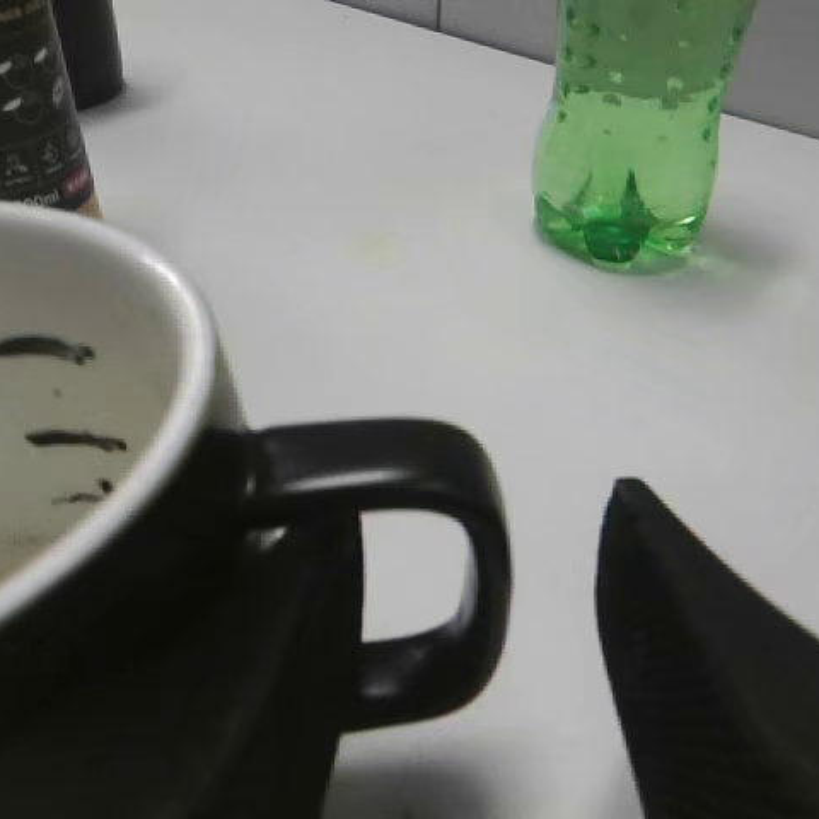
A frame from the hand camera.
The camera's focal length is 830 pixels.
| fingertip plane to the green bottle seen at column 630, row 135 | 15.8 centimeters |
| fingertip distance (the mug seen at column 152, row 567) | 5.3 centimeters |
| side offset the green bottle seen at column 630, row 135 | right: 4.7 centimeters |
